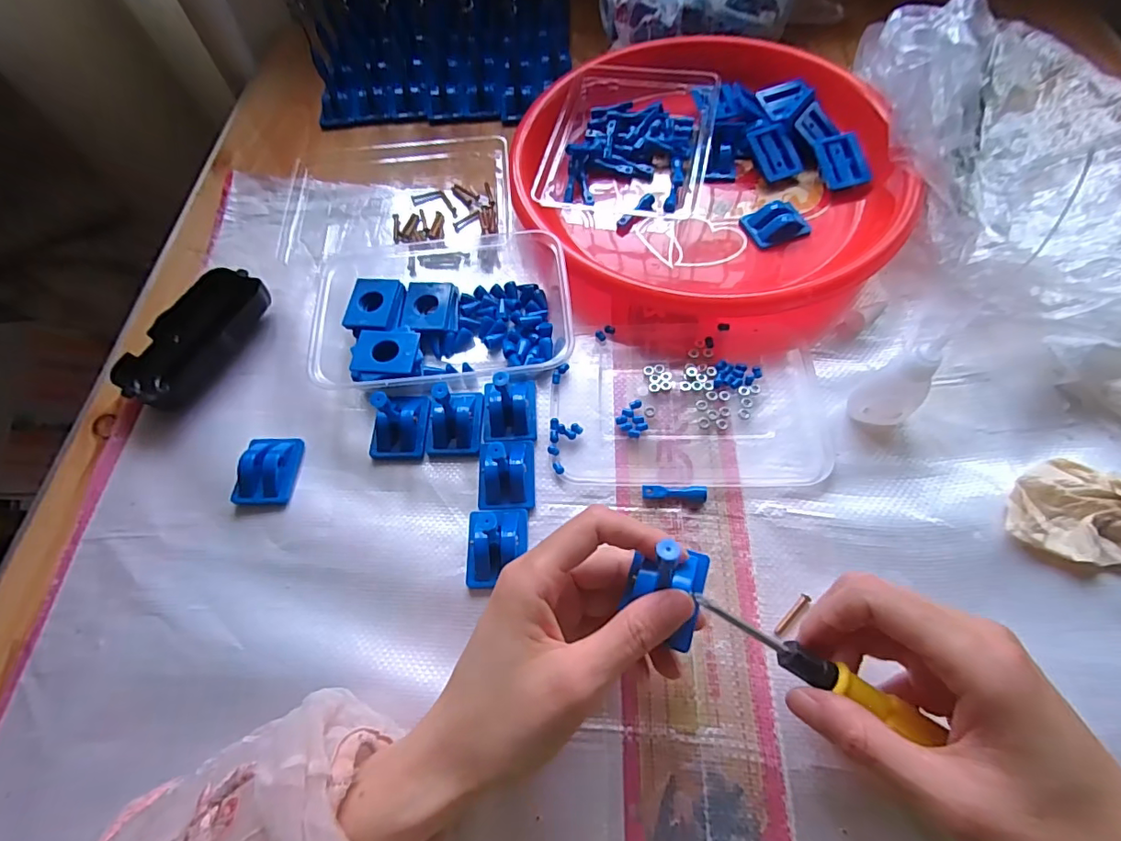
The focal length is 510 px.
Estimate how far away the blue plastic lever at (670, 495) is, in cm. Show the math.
Endpoints: (641, 493), (707, 495)
Actual size ≈ 3.9 cm
Size in the image = √((707 − 641)² + (495 − 493)²) = 66 px
Distance = focal length × actual size / size in the image = 510 × 3.9 / 66 = 30.1 cm
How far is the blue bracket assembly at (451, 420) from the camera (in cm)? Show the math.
Endpoints: (444, 382), (444, 457)
Actual size ≈ 4.6 cm
Size in the image = 457 − 382 = 75 px
Distance = focal length × actual size / size in the image = 510 × 4.6 / 75 = 31.3 cm
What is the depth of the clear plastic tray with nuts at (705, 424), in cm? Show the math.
Endpoints: (553, 404), (833, 427)
Actual size ≈ 18.1 cm
Size in the image = √((833 − 553)² + (427 − 404)²) = 281 px
Distance = focal length × actual size / size in the image = 510 × 18.1 / 281 = 32.9 cm
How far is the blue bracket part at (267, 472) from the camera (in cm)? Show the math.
Endpoints: (236, 469), (299, 468)
Actual size ≈ 3.9 cm
Size in the image = √((299 − 236)² + (469 − 468)²) = 63 px
Distance = focal length × actual size / size in the image = 510 × 3.9 / 63 = 31.6 cm
